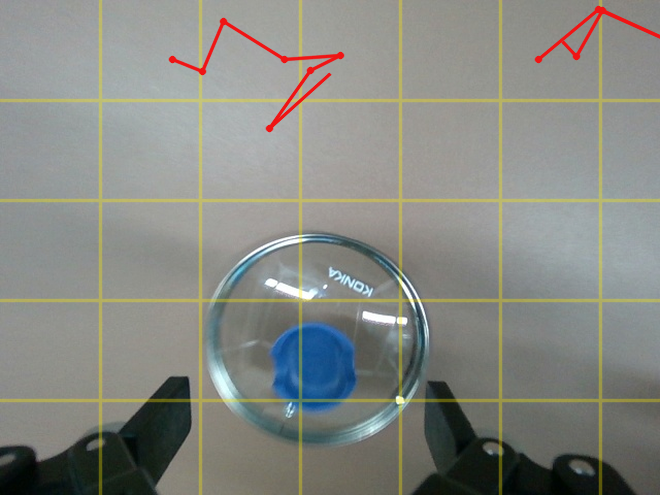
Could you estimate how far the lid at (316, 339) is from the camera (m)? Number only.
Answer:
0.255
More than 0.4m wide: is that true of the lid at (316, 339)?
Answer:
No
